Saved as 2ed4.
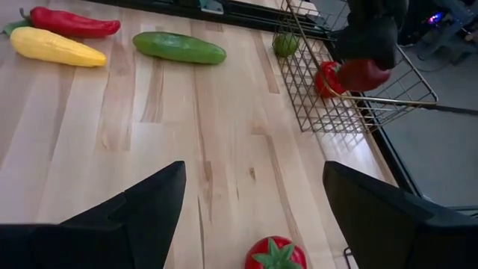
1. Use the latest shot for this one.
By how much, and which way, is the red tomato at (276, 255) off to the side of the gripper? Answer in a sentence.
Measured sideways from the fingers, the position of the red tomato at (276, 255) is 2.9 cm to the right.
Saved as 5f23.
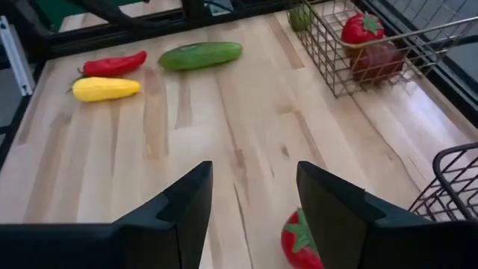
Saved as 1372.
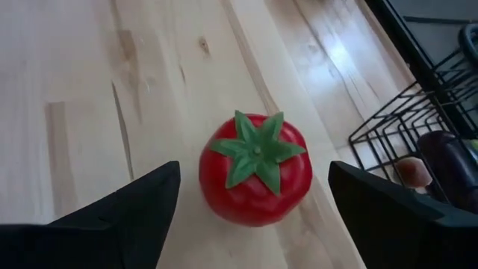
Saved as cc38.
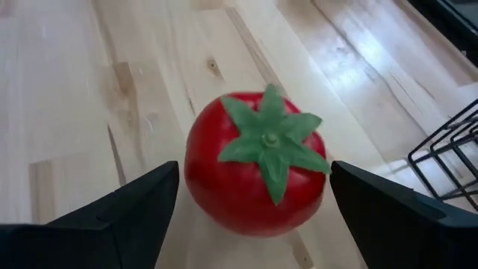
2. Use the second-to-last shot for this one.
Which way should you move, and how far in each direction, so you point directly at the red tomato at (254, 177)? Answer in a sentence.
To center the red tomato at (254, 177) on the tool axis, the gripper moves 0.2 cm to the left and 0.9 cm down.
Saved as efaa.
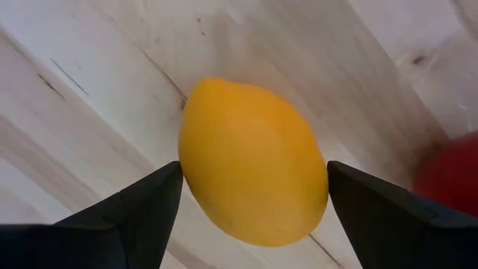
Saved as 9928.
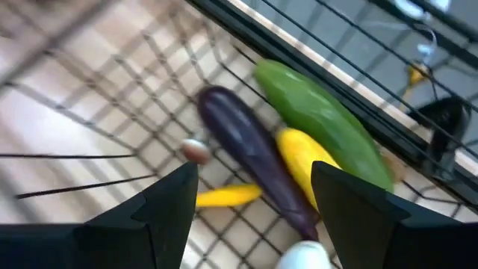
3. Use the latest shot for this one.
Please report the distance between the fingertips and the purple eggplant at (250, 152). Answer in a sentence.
The distance from the fingertips to the purple eggplant at (250, 152) is 9.5 cm.
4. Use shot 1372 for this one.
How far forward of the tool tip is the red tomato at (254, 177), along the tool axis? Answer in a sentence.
Ignoring sideways offset, the red tomato at (254, 177) is ahead of the fingertips along the tool axis by 1.3 cm.
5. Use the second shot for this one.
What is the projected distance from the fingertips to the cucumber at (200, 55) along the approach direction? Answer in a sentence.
Along the tool axis, the cucumber at (200, 55) sits beyond the tool tip by 38.4 cm.
